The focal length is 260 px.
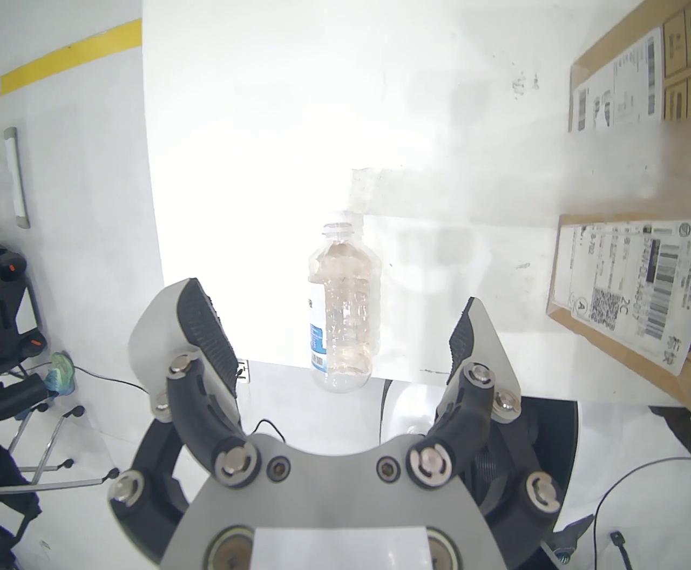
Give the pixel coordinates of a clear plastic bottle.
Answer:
[340,319]

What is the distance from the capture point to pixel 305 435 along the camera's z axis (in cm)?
112.8

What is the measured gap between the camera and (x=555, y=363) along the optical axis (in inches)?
10.66

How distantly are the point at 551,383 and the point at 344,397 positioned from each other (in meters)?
0.866

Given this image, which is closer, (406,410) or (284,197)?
(284,197)

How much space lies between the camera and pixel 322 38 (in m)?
0.239

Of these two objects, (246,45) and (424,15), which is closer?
(424,15)

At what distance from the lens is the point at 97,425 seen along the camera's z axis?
1409 mm

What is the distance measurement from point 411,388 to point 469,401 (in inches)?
24.20

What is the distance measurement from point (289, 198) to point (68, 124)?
1417 millimetres

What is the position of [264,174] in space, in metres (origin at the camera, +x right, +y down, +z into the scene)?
(-0.080, -0.126, 0.283)

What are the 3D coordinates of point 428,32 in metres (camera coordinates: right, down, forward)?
(0.084, -0.235, 0.221)

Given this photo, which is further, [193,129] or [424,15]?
[193,129]

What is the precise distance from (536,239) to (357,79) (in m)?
0.235

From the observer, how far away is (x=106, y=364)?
4.163 feet

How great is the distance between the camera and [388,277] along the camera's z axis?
28.4 cm

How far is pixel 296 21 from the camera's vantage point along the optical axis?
24.0 cm

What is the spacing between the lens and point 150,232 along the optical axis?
102.9 centimetres
